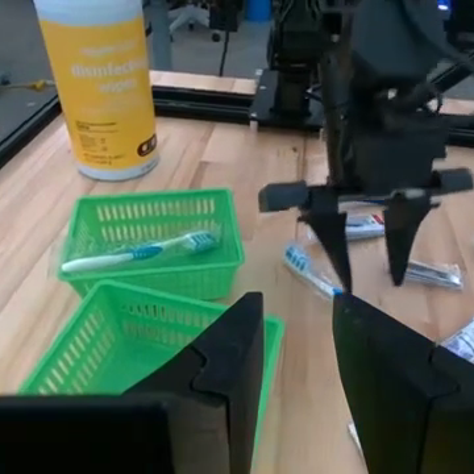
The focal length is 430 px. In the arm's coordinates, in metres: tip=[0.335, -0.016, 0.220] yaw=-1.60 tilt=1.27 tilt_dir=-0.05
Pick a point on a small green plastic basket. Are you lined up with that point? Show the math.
Small green plastic basket: at (131, 219)
Going straight down, the gripper lands: below the image
Error right in the image ≈ -0.128 m
Error up in the image ≈ 0.264 m
Image right, in the arm's axes = (cos(yaw), sin(yaw)) = (cos(-1.60), sin(-1.60)) = (-0.029, -1.000)
Image up, in the arm's axes = (-sin(yaw), cos(yaw)) = (1.000, -0.029)
Move = error right × image right + error up × image up = -0.128 × (-0.029, -1.000) + 0.264 × (1.000, -0.029) = (0.268, 0.120) m
New position = tip + move = (0.335, -0.016) + (0.268, 0.120) = (0.603, 0.104) m
Distance to move = √(0.268² + 0.120²) = 0.294 m
Lined up (within 0.02 m)? 0.294 ≥ 0.02, so no
